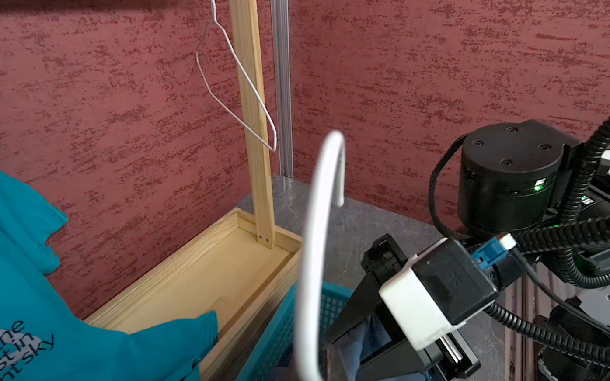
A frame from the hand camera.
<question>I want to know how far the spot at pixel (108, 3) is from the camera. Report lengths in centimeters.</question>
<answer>about 47.1 cm</answer>
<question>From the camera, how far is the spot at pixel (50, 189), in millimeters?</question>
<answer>about 472 mm</answer>
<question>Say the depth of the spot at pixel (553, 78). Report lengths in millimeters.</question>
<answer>about 562 mm</answer>
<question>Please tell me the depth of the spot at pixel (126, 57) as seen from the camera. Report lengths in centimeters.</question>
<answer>about 51.4 cm</answer>
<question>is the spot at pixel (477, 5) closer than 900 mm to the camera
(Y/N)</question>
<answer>Y</answer>
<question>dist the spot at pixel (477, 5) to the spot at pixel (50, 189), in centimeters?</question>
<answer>about 82.1 cm</answer>
